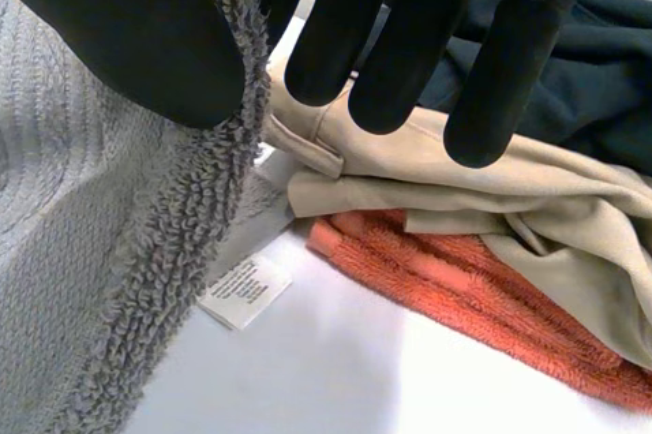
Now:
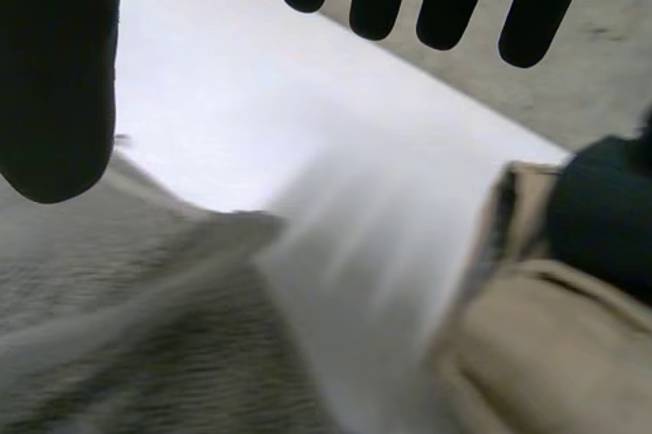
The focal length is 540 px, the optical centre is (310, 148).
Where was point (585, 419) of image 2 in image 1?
[323, 120]
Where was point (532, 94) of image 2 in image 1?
hidden
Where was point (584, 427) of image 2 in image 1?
[323, 125]
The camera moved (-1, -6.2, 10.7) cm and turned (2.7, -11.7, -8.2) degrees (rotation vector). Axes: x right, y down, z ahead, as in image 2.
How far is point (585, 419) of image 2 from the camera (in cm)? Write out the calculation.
Same point in image 1: (323, 120)
Lens distortion: small
Corrected for the turn = (323, 120) rotated by (-2.7, 11.7, 8.2) degrees = (437, 155)
Disparity in y = 155 − 419 = -264 px
Pixels from centre = 155 − 148 = 7 px
Depth = (focal length × move down − pixels from centre × move ahead) / disparity = (540 × (-6.2) − 7 × 10.7) / (-264) = (-3348 − 74.9) / (-264) = -3422.9 / (-264) = 13.0 cm
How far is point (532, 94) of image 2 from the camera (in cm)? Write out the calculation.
Same point in image 1: hidden, so can't triangulate
Depth by eye ≈ 50.0 cm
